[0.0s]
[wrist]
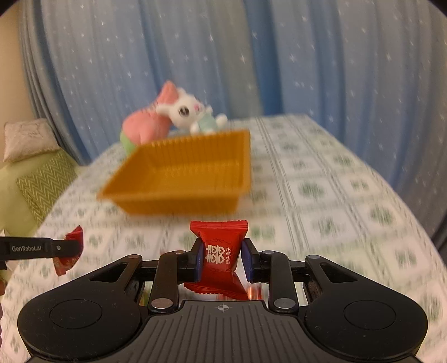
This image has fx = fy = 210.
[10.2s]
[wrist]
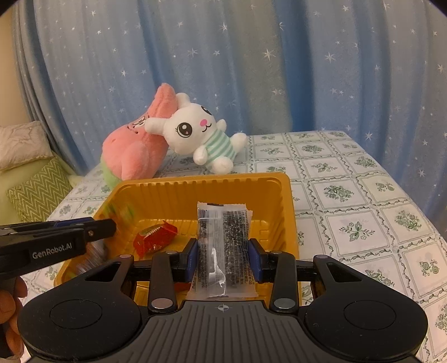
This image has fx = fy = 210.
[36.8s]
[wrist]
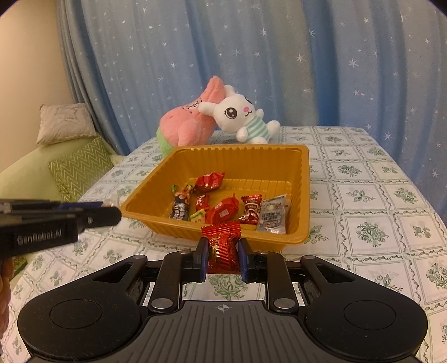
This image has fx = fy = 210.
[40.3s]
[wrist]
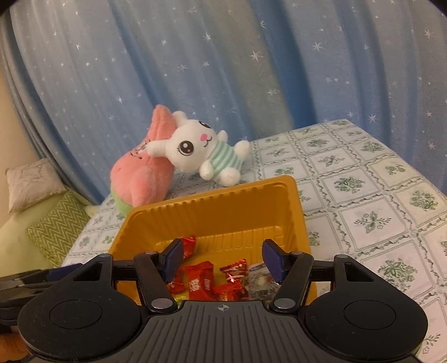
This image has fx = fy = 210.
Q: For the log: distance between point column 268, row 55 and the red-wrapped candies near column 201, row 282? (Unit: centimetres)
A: roughly 50.0 cm
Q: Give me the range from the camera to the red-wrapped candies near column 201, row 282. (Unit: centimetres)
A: roughly 22.3 cm
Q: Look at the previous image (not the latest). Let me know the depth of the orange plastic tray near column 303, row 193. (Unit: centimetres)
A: roughly 25.2 cm
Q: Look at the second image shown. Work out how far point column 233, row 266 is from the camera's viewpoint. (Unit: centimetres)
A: roughly 12.6 cm
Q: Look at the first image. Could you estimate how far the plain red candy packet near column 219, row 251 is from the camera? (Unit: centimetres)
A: roughly 13.0 cm
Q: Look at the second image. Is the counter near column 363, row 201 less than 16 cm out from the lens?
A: no
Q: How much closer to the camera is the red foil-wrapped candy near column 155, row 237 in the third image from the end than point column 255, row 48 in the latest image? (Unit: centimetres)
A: 15.2 cm
